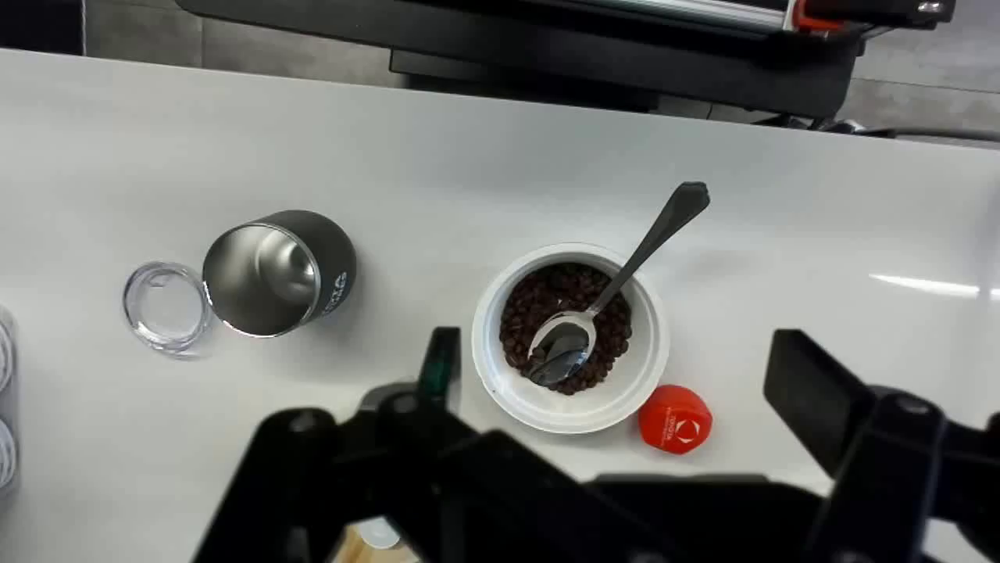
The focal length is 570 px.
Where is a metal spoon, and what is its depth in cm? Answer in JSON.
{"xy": [567, 333], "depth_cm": 47.4}
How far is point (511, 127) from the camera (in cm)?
47.2
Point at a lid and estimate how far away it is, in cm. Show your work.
Location: (168, 311)
Endpoints: (125, 285), (208, 326)
Size in pixels = √((208 − 125)² + (326 − 285)²) = 93 px
Physical size ≈ 8.0 cm
Depth = focal length × physical size / size in pixels = 570 × 8.0 / 93 = 49.0 cm
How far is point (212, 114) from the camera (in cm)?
47.9
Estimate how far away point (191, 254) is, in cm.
50.0
